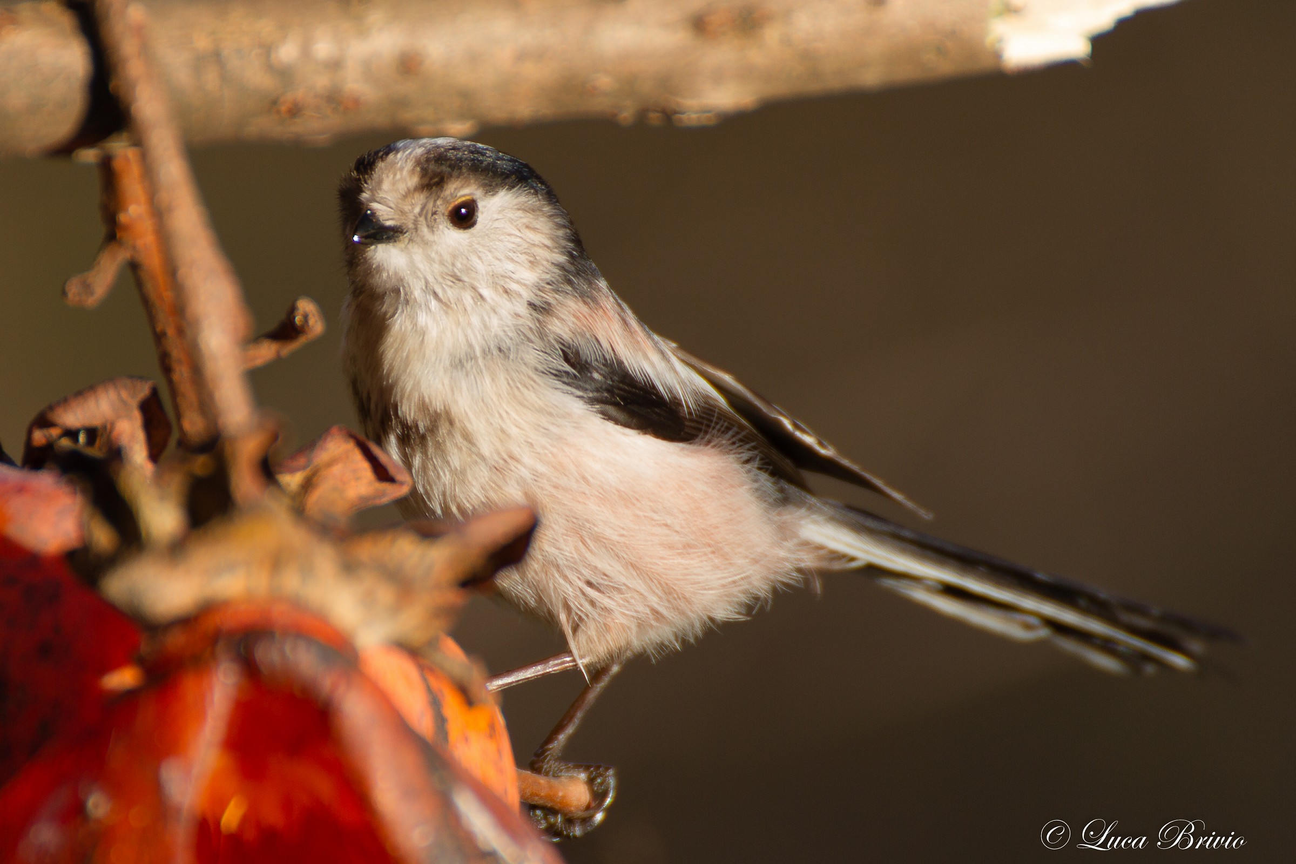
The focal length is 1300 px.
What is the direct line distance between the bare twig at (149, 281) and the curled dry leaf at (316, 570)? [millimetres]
42

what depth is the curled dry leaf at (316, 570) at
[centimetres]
14.8

